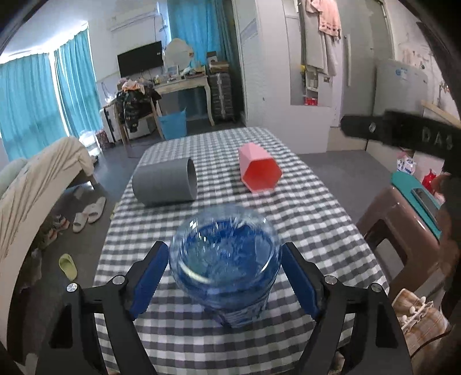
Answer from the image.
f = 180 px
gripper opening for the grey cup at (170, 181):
66 mm
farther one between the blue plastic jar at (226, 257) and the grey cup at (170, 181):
The grey cup
